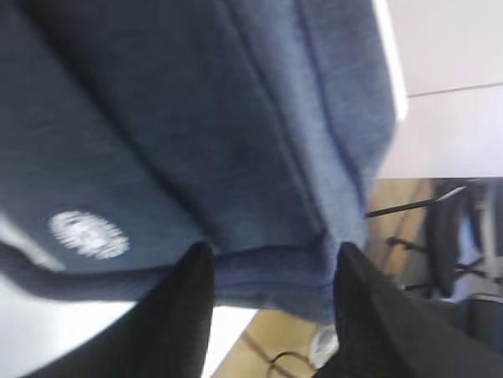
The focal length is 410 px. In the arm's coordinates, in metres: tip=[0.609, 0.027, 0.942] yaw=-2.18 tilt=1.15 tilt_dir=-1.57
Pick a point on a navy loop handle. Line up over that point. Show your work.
Navy loop handle: at (267, 269)
Spot straight below the gripper: (233, 282)
Gap right in the picture ≈ 0.005 m
Gap up in the picture ≈ 0.003 m
Picture right, in the arm's axes = (cos(yaw), sin(yaw)) = (cos(-2.18), sin(-2.18)) = (-0.572, -0.820)
Picture up, in the arm's axes = (-sin(yaw), cos(yaw)) = (0.820, -0.572)
Move = gap right * picture right + gap up * picture up = 0.005 * (-0.572, -0.820) + 0.003 * (0.820, -0.572) = (0.000, -0.006) m
Goal = tip + move = (0.609, 0.027) + (0.000, -0.006) = (0.609, 0.021) m
Distance to move = sqrt(0.000^2 + (-0.006)^2) = 0.006 m
Already lined up (within 0.02 m)? 0.006 < 0.02, so yes
